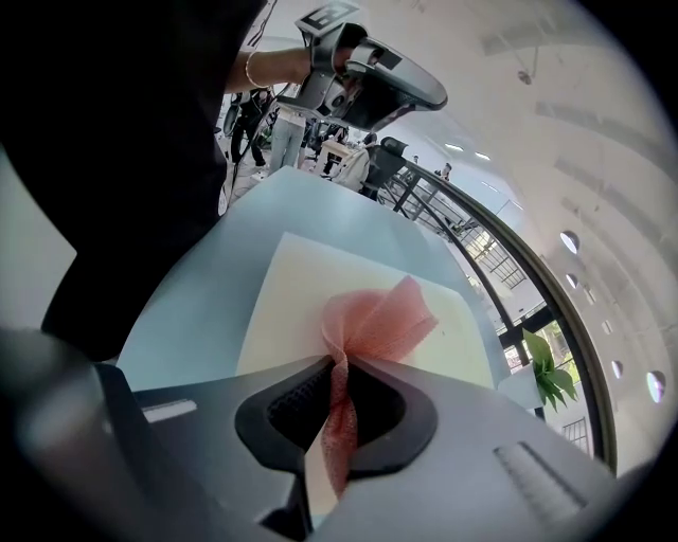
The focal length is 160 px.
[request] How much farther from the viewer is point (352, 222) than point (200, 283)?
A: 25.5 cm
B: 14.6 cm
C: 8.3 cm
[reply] A
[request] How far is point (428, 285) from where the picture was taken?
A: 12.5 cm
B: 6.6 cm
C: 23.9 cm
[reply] C
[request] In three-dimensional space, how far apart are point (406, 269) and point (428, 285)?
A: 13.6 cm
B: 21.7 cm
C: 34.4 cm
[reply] A
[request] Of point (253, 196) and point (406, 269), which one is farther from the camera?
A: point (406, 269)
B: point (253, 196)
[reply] A
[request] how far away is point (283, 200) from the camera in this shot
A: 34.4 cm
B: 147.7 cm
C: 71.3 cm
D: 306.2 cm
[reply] A
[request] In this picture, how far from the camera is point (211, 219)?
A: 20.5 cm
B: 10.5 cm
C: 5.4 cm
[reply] A
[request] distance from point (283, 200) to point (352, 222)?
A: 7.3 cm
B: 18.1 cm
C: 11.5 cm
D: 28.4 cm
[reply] B
